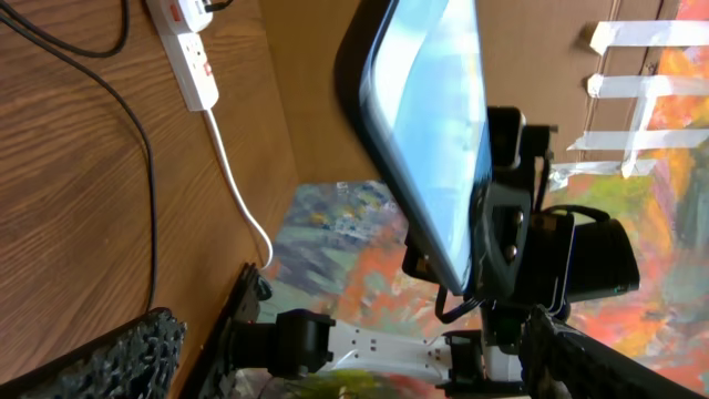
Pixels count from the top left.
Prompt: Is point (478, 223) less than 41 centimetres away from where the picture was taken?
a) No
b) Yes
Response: b

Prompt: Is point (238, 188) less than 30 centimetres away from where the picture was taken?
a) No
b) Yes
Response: a

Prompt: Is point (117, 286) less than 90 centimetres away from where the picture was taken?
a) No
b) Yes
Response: b

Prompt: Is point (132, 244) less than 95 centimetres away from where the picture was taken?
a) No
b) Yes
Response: b

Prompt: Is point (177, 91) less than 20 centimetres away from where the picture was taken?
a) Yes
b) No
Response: b

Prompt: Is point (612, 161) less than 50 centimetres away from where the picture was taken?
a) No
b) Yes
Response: a

